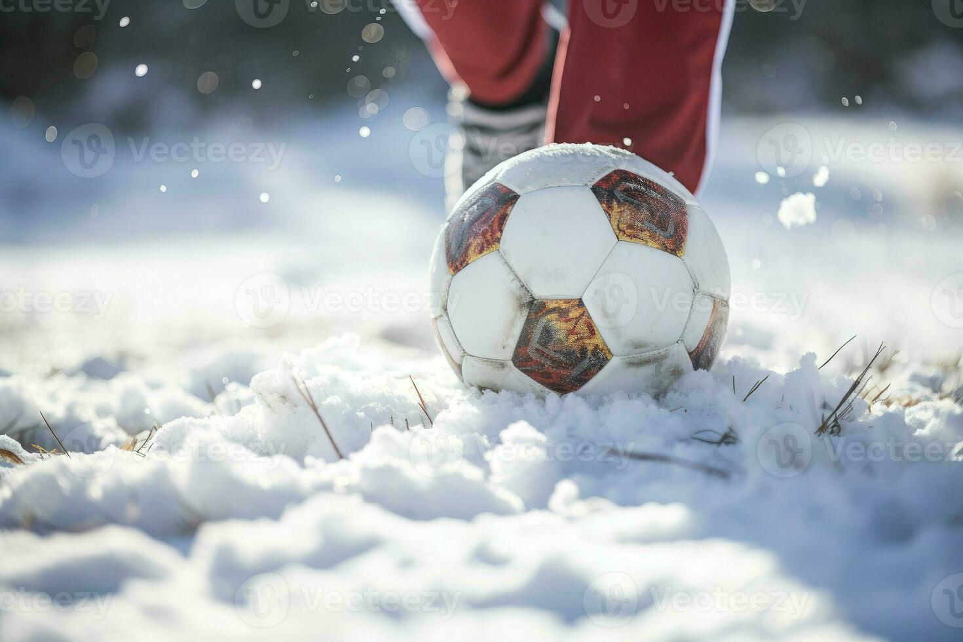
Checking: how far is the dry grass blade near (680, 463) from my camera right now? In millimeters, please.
Roughly 510 millimeters
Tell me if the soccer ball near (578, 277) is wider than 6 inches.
Yes
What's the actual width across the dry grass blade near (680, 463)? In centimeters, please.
Roughly 0.4 centimeters
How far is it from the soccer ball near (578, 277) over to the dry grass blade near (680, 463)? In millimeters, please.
Roughly 156 millimeters
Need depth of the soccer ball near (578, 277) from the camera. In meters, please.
Roughly 0.591 meters
